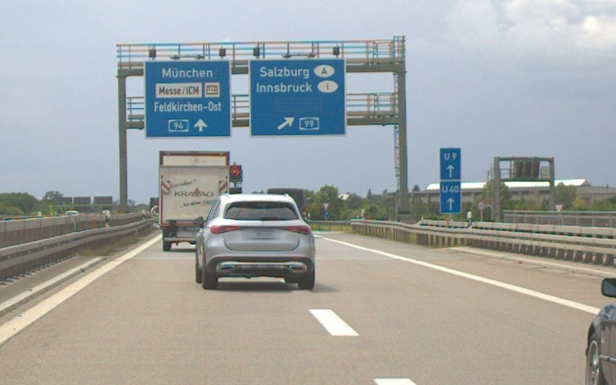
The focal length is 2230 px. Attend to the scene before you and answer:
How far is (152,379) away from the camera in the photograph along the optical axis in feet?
59.2

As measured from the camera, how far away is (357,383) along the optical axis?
700 inches

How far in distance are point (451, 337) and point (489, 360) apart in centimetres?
335

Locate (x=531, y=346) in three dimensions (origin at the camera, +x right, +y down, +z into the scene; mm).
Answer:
(2210, 1516, 22159)

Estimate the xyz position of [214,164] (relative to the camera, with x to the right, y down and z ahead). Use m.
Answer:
(-2.86, -0.86, 68.71)

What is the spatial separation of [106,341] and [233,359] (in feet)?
9.62

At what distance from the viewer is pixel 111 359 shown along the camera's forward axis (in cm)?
1997

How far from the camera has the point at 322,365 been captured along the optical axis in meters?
19.6

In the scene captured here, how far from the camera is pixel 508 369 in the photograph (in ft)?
63.5

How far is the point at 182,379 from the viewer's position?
18.0m

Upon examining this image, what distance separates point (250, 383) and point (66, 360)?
2.70 m

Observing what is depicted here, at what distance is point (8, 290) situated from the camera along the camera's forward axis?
106 feet

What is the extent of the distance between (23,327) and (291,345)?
13.6 ft

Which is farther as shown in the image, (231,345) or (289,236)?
(289,236)

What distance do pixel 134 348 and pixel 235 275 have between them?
49.6 ft

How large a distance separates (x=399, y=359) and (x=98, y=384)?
3.65 meters

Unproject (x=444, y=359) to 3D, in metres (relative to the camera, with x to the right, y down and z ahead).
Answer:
(1.23, 1.51, 20.25)

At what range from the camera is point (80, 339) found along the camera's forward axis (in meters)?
22.8

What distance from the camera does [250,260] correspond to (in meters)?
36.2
